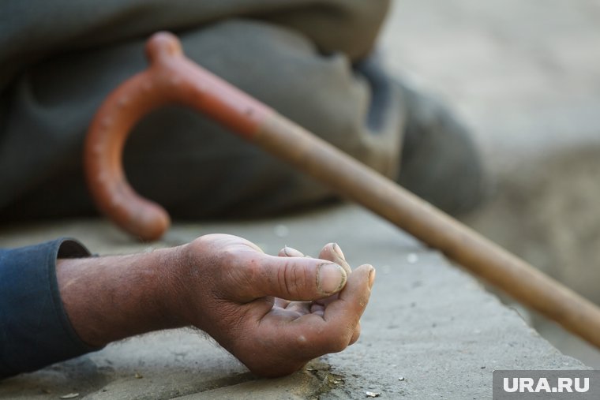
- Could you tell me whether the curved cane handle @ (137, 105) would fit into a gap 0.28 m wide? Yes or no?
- yes
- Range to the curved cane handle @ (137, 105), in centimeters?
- Estimated at 102.1 cm.
